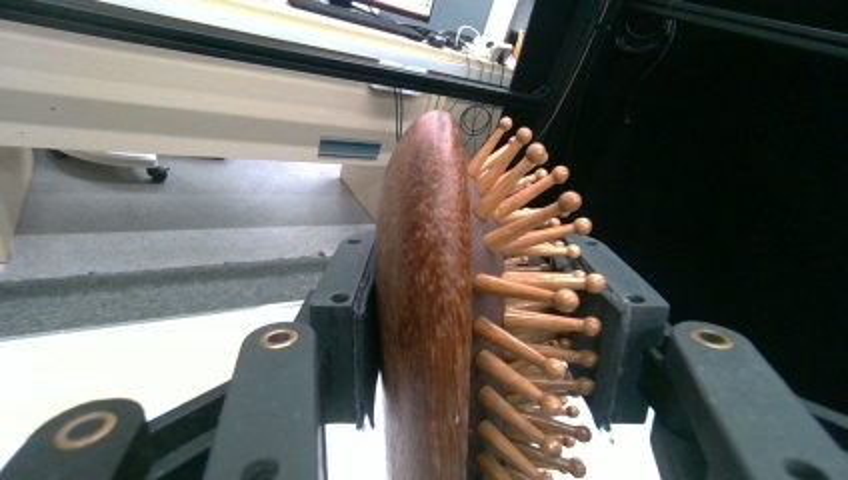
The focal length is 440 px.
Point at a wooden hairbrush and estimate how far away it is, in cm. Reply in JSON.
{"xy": [499, 421], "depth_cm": 8.7}
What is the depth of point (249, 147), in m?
1.280
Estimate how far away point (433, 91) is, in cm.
108.5
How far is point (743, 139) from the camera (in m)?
1.029
